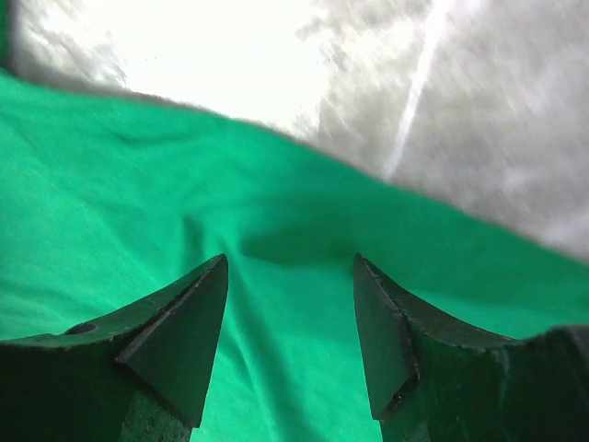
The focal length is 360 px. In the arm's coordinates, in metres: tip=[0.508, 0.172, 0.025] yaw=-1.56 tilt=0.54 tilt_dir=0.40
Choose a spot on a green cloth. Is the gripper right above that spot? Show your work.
Green cloth: at (123, 193)
Spot straight below the gripper: (292, 258)
Offset right in the image ≈ -0.076 m
Offset up in the image ≈ 0.025 m
Image right, in the arm's axes = (cos(yaw), sin(yaw)) = (cos(-1.56), sin(-1.56)) = (0.011, -1.000)
Image up, in the arm's axes = (-sin(yaw), cos(yaw)) = (1.000, 0.011)
Move = offset right × image right + offset up × image up = -0.076 × (0.011, -1.000) + 0.025 × (1.000, 0.011) = (0.024, 0.076) m
Target = tip + move = (0.508, 0.172) + (0.024, 0.076) = (0.532, 0.248) m
Length of the move = √(0.024² + 0.076²) = 0.080 m
Lined up (within 0.02 m)? 0.080 ≥ 0.02, so no
